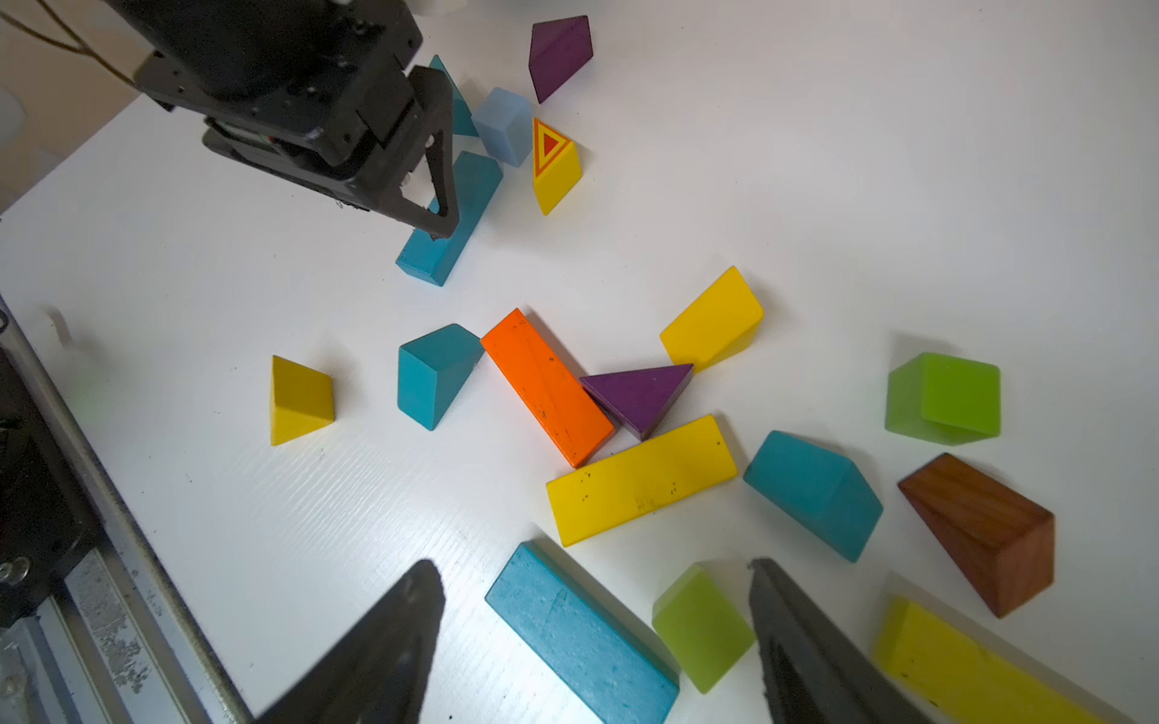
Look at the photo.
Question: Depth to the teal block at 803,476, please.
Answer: 0.185 meters.

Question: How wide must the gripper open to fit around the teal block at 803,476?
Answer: 0.033 meters.

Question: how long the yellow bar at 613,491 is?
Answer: 0.090 meters.

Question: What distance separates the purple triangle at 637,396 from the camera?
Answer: 0.199 meters.

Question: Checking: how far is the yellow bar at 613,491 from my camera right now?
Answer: 0.200 meters.

